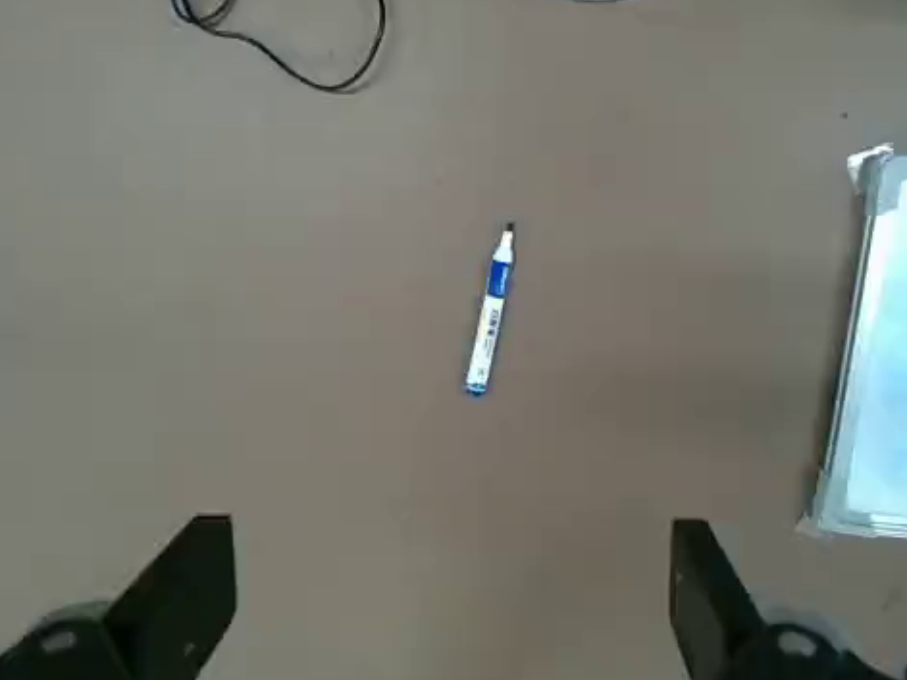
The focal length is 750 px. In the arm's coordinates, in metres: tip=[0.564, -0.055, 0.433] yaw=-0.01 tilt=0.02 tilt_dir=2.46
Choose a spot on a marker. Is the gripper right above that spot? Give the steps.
Marker: at (503, 257)
Going straight down, the gripper lands at: (504, 291)
Gap right in the image ≈ -0.001 m
Gap up in the image ≈ 0.026 m
Image right, in the arm's axes = (cos(yaw), sin(yaw)) = (cos(-0.01), sin(-0.01)) = (1.000, -0.010)
Image up, in the arm's axes = (-sin(yaw), cos(yaw)) = (0.010, 1.000)
Move = gap right * image right + gap up * image up = -0.001 * (1.000, -0.010) + 0.026 * (0.010, 1.000) = (-0.001, 0.026) m
Goal = tip + move = (0.564, -0.055) + (-0.001, 0.026) = (0.563, -0.029) m
Length of the move = sqrt((-0.001)^2 + 0.026^2) = 0.026 m
Lined up (within 0.02 m)? 0.026 >= 0.02, so no
